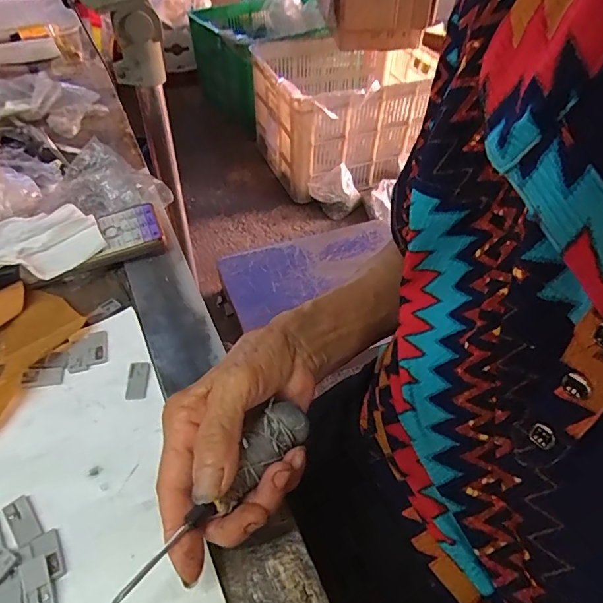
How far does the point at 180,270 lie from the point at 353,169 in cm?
132.7

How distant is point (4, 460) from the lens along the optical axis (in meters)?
0.296

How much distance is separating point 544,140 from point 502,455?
156 millimetres

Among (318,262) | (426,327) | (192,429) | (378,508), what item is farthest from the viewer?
(318,262)

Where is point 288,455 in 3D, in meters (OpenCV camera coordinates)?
(-0.007, 0.080, 0.242)

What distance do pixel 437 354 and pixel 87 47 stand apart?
79.8 cm

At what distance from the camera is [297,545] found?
0.267 m

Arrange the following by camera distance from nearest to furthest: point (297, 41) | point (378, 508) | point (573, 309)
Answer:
point (573, 309)
point (378, 508)
point (297, 41)

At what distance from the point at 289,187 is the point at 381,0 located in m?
0.656

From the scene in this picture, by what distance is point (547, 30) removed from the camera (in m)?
0.187

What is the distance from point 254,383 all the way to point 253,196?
153.9 cm

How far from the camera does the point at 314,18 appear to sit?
1.993 metres

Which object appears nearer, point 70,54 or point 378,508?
point 378,508

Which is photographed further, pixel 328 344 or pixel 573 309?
pixel 328 344

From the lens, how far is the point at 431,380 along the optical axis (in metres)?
0.277

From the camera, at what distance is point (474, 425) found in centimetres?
25.6

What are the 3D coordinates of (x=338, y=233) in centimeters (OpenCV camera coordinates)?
(10.8, -19.7, 134.6)

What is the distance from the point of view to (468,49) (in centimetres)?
22.2

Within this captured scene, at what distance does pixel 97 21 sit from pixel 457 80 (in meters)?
0.491

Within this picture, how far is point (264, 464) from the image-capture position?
23.7 cm

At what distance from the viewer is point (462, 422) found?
260 millimetres

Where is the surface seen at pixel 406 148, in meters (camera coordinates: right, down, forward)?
(0.373, -0.541, 1.651)
